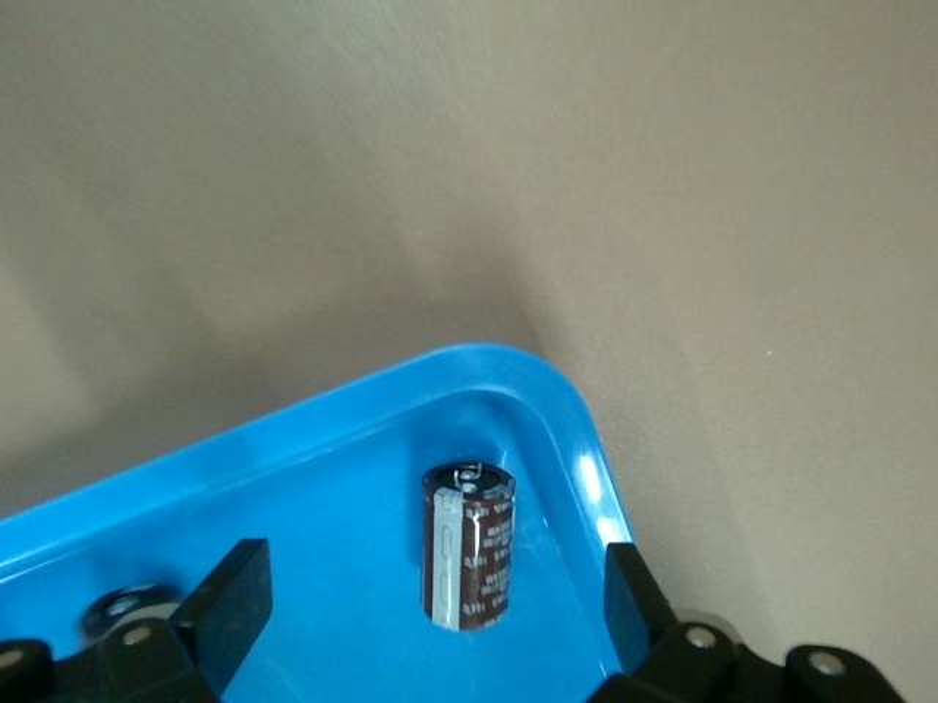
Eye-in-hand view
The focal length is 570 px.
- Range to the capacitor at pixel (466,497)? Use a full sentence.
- From where the picture was taken, the capacitor at pixel (466,497) is about 17.5 centimeters away.
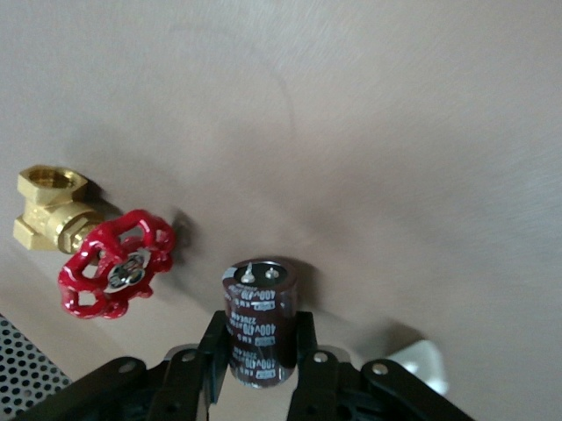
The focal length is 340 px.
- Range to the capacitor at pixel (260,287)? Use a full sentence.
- From where the picture was taken, the capacitor at pixel (260,287) is about 13.2 centimeters away.
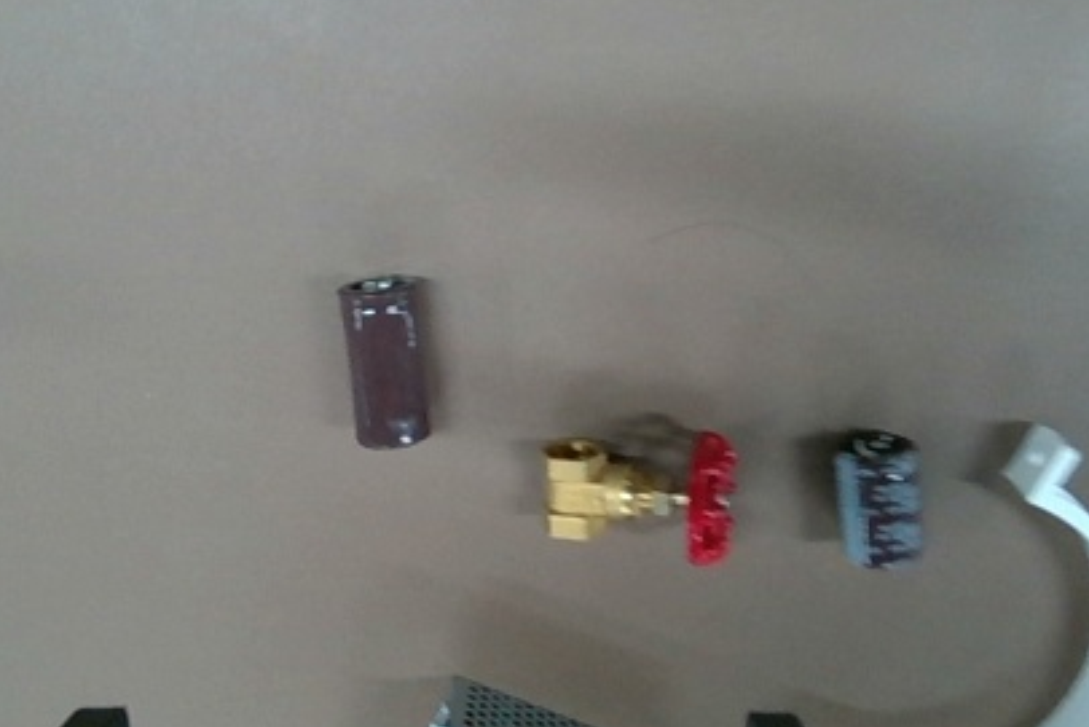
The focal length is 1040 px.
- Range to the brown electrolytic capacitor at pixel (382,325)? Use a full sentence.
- From where the picture was taken, the brown electrolytic capacitor at pixel (382,325) is about 38.3 centimeters away.
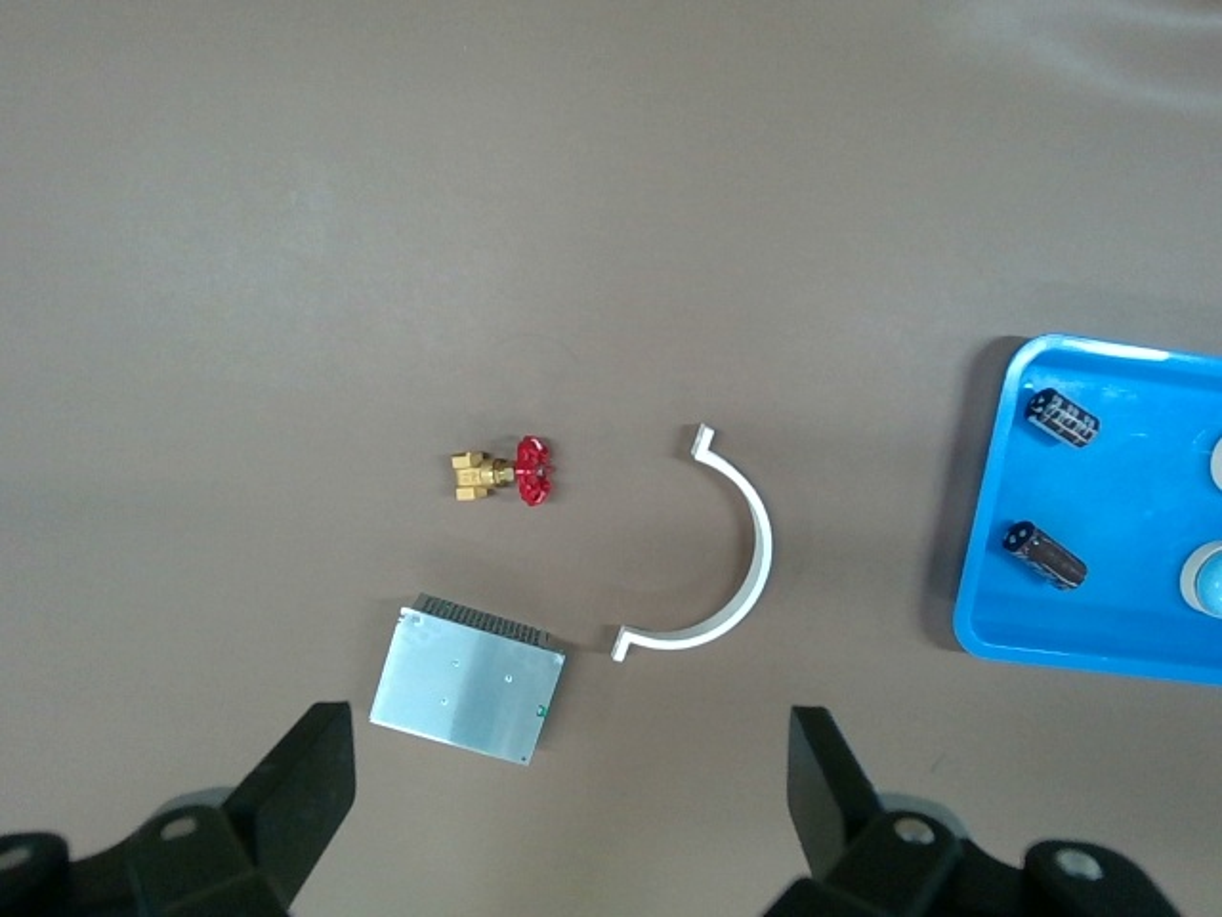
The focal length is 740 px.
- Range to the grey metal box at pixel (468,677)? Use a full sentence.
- From where the picture was taken, the grey metal box at pixel (468,677) is about 56.7 centimeters away.
